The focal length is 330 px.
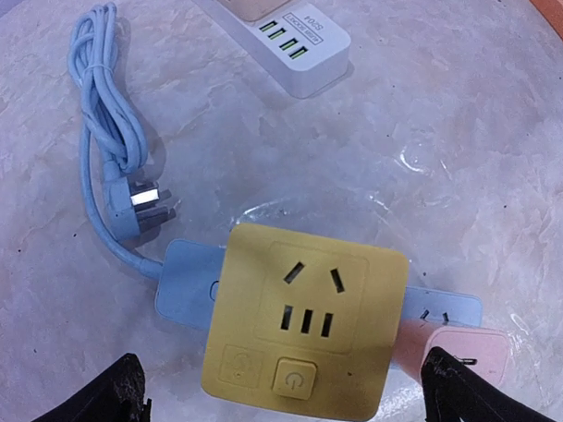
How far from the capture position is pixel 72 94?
22.4 centimetres

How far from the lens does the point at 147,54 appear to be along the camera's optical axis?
227mm

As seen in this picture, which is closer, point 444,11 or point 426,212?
point 426,212

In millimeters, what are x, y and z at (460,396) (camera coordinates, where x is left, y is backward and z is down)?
(-48, -69, 50)

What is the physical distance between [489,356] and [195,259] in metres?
0.144

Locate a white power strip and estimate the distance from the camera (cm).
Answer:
[296,44], 18.6 cm

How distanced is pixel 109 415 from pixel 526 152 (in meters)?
0.282

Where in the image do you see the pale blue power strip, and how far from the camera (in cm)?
(190,284), 15.8 cm

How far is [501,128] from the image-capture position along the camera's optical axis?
20.0cm

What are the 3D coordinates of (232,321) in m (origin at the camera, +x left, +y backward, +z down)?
(0.015, -0.097, 0.034)

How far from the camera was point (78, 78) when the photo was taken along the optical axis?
0.208m

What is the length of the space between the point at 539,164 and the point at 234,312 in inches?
9.46

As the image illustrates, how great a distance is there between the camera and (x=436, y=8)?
0.229 m

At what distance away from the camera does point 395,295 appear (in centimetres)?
9.7

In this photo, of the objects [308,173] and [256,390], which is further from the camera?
[308,173]

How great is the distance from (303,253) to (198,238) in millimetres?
107

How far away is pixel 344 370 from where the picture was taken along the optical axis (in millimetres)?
92

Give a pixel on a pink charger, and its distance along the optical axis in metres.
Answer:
[462, 344], 0.107 metres

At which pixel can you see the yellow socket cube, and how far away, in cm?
(304,321), 9.6 cm

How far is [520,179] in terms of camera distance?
191 millimetres

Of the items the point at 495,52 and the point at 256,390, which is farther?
the point at 495,52
